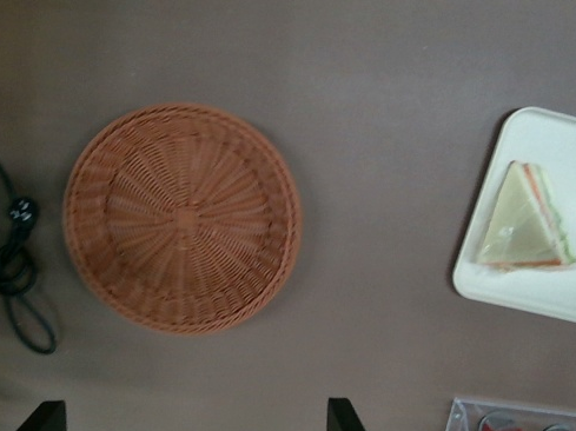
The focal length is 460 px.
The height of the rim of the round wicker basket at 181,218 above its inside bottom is 1.7 inches.
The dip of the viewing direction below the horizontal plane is 78°.
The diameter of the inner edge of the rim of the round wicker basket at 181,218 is 10.8 inches.
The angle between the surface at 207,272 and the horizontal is 5°.
